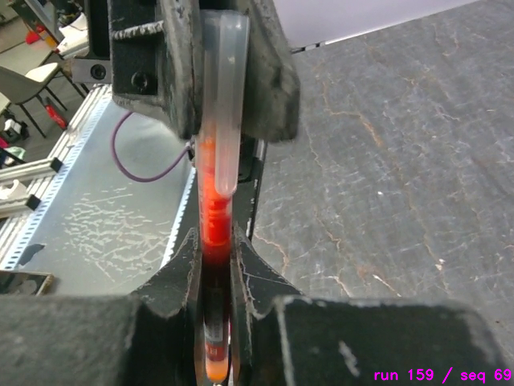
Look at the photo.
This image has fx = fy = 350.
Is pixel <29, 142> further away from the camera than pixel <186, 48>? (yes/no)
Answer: Yes.
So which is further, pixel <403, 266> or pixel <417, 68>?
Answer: Pixel <417, 68>.
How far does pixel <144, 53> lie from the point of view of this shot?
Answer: Approx. 12.3 cm.
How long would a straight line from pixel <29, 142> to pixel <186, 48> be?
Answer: Approx. 348.8 cm.
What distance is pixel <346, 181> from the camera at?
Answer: Approx. 46.8 cm.
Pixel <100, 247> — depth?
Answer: Approx. 55.1 cm.
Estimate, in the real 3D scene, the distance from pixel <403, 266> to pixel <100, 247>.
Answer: Approx. 44.5 cm.
